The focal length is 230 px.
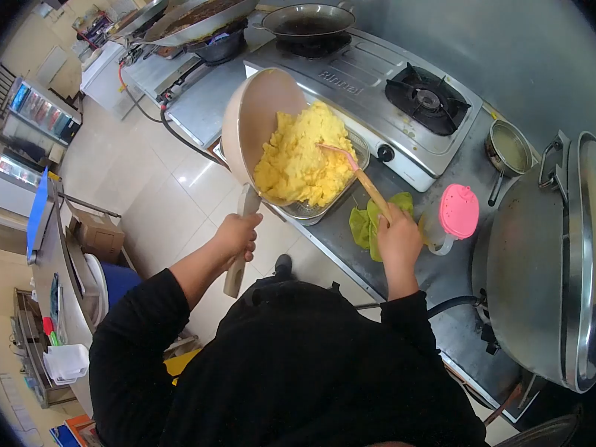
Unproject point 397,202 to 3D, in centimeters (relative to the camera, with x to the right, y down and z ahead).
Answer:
(23.0, -4.9, 49.6)

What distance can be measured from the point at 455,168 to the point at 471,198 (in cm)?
24.4

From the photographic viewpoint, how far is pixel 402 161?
1.643ft

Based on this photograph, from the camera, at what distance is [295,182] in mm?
499

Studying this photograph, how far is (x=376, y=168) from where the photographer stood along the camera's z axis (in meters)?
0.572

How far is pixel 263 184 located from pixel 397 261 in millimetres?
332

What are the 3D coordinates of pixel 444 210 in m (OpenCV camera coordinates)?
(0.271, -0.025, 0.363)

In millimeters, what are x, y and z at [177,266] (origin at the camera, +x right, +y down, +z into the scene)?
(-167, 59, 282)

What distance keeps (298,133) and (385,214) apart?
274 mm

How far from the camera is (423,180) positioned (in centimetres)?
49.0

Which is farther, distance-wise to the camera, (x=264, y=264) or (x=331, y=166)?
(x=264, y=264)

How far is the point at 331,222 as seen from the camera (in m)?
0.572

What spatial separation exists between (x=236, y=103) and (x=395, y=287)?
409 millimetres

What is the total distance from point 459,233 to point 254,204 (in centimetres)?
38.6

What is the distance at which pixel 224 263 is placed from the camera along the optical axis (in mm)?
321

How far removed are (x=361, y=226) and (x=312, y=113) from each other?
30.1 centimetres

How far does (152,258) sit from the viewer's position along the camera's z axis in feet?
4.839

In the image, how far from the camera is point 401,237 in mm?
358

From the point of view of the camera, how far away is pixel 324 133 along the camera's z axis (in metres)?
0.513
